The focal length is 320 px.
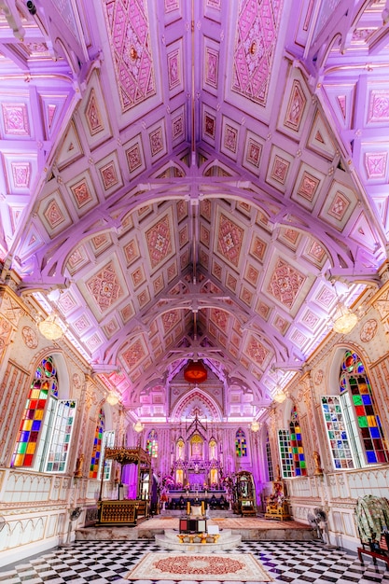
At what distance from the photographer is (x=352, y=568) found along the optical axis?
21.6 ft

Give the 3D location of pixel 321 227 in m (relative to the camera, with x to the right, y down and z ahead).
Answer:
(3.35, -1.71, 8.33)

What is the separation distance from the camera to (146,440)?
2145cm

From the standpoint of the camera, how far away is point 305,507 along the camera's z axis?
12.1 m

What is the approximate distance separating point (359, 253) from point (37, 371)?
30.7 feet

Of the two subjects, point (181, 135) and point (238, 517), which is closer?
point (181, 135)

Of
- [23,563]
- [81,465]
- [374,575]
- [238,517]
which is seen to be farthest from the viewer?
[238,517]

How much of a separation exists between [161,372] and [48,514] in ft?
36.1

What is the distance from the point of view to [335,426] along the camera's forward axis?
10.0m

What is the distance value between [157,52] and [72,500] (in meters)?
13.3

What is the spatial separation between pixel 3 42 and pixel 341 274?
752cm

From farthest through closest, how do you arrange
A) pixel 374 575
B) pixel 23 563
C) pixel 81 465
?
pixel 81 465, pixel 23 563, pixel 374 575

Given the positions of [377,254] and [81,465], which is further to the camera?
[81,465]

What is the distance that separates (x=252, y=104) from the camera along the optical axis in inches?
320

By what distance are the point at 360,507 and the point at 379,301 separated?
4.58 metres

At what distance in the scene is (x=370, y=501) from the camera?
688 centimetres

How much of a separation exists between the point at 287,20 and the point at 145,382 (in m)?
16.7

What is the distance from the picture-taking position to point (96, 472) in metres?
13.6

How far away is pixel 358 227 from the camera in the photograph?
7605 millimetres

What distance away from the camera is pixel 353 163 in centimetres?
641

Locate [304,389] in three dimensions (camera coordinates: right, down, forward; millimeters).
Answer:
(4208, 3727, 12062)

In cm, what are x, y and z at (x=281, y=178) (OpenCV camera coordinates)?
(243, -318, 885)
